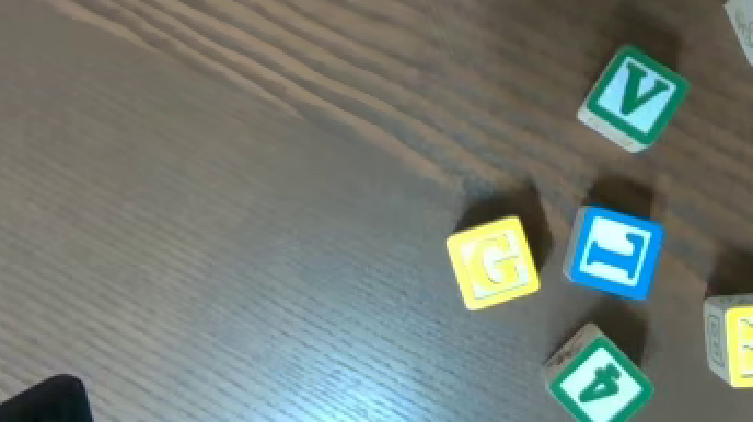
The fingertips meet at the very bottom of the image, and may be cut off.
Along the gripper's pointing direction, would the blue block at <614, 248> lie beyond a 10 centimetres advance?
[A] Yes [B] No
A
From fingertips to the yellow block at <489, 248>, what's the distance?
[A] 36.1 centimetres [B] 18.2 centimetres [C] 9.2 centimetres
B
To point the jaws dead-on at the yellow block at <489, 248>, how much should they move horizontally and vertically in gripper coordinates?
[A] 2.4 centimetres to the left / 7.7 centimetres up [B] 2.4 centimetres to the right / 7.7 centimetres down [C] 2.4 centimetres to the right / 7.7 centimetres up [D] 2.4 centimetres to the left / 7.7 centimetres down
B
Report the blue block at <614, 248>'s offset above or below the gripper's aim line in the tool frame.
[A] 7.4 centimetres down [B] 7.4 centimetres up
A
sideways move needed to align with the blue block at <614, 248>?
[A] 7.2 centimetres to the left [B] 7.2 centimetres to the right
B
